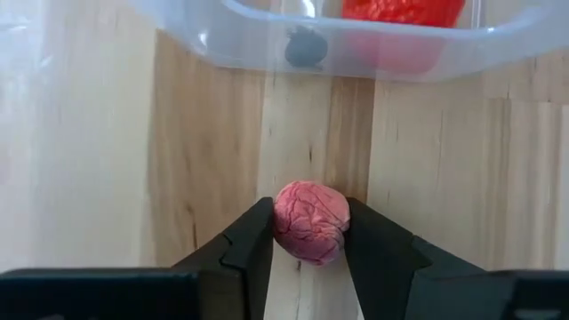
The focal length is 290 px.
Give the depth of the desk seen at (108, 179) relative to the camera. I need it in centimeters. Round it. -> about 11 cm
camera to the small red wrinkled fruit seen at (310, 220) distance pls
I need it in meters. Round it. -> about 0.09 m
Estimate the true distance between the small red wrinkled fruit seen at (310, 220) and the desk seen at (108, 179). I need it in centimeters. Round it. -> about 8 cm
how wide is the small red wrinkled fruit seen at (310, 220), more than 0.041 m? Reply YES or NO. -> NO
